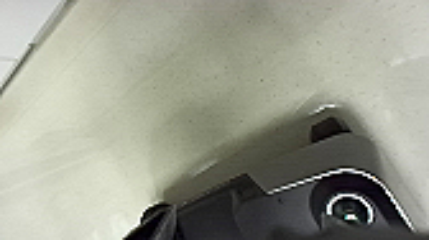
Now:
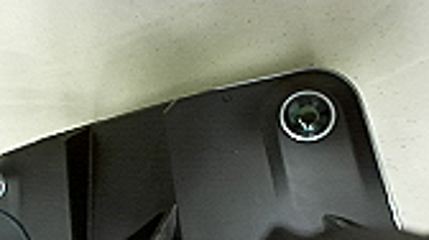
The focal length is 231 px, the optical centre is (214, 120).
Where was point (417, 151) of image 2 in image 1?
out of view
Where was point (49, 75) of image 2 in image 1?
[107, 162]
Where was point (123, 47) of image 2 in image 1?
[160, 127]
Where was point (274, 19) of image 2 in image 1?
[283, 74]
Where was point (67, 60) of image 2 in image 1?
[117, 147]
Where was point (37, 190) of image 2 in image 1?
out of view
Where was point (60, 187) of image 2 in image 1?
out of view
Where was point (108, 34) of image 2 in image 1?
[144, 119]
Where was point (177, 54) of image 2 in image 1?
[208, 123]
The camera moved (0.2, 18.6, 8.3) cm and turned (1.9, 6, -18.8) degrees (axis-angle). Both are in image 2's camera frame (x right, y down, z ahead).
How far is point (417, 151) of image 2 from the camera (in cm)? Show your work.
In image 1: out of view, so can't triangulate
Depth ~ 43.7 cm
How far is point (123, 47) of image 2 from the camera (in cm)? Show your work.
In image 1: (160, 127)
Lens distortion: small
Corrected for the turn = (160, 127) rotated by (-1.9, -6, 18.8) degrees = (134, 113)
Disparity in y = 113 - 47 = 66 px
Pixels from centre = 113 - 120 = -7 px
Depth = (focal length * move down - pixels from centre * move ahead) / disparity = (231 * 18.6 - (-7) * 8.3) / 66 = (4296.6 - (-58.1)) / 66 = 4354.7 / 66 = 66.0 cm
